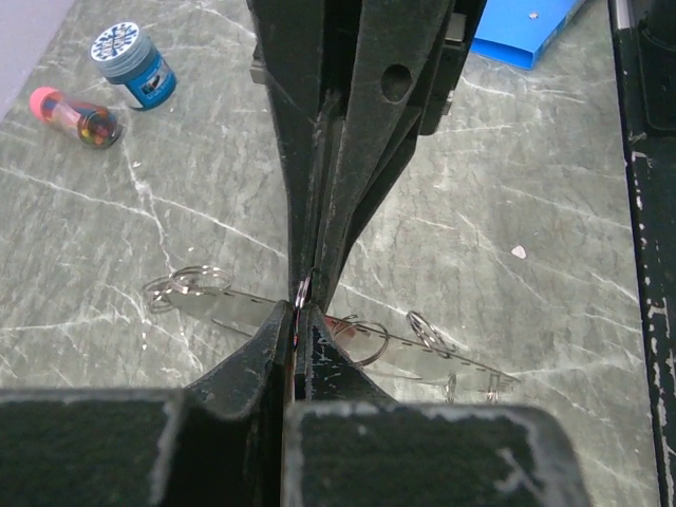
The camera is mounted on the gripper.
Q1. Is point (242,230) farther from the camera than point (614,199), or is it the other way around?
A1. point (242,230)

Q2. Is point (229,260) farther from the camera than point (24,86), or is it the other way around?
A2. point (24,86)

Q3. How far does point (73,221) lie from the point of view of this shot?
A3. ~46.4 cm

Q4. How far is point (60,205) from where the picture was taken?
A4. ~48.0 cm

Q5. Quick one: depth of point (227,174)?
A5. ~43.9 cm

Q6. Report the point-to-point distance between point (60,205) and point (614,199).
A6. ~52.0 cm

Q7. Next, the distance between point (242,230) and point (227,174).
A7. ~7.0 cm

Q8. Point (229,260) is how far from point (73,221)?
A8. ~20.0 cm

